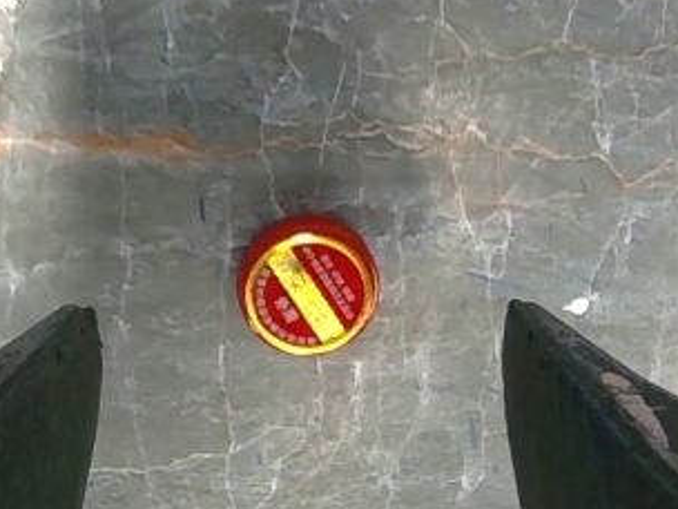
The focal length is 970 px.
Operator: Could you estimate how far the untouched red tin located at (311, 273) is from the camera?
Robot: roughly 173 mm
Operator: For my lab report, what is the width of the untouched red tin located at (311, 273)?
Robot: roughly 25 mm
